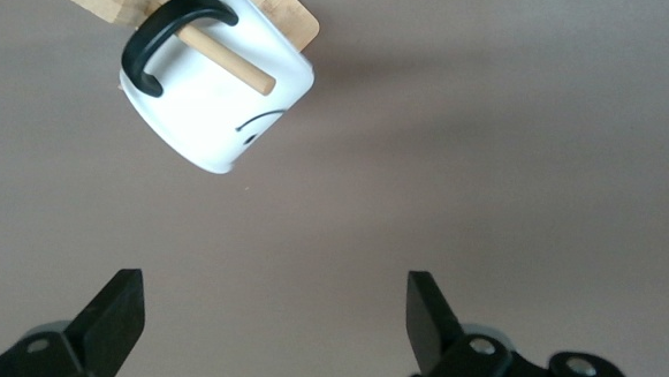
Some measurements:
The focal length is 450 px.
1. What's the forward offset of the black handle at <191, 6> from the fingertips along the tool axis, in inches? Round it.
2 in
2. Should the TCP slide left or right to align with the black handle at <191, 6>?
Left
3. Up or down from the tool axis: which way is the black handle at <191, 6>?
Up
